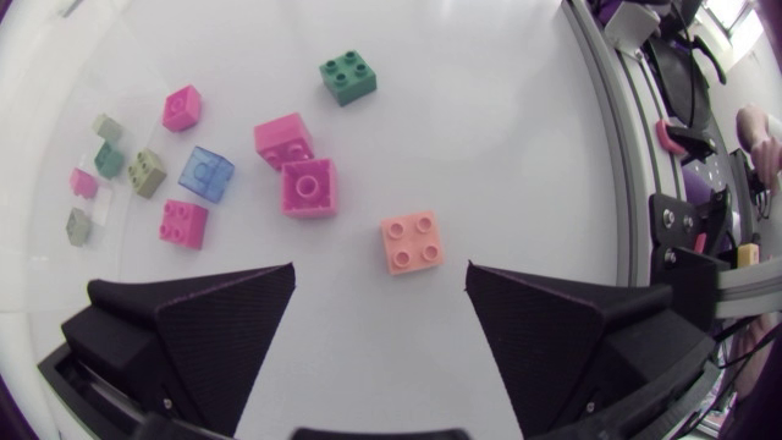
The estimated width of the orange brick is 3.1 centimeters.
From the viewpoint of this photo, the orange brick is 15.2 centimeters away.
